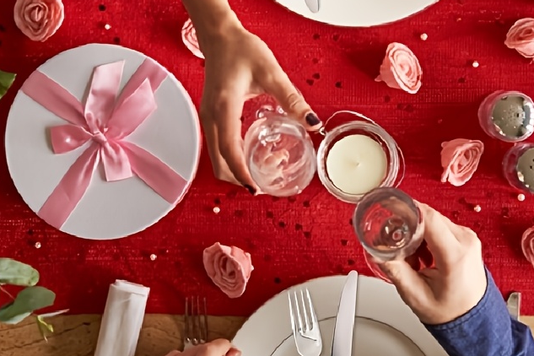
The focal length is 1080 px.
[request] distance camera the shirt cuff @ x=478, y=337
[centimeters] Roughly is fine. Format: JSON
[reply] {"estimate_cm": 92}
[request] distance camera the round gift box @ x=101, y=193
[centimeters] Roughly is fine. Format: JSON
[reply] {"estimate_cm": 101}
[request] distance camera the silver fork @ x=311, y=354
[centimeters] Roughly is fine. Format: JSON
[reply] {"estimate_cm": 100}
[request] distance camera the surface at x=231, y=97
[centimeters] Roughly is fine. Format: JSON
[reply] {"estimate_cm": 96}
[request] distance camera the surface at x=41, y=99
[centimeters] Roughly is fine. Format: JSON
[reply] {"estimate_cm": 102}
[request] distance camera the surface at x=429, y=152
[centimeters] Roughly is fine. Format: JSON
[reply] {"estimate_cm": 104}
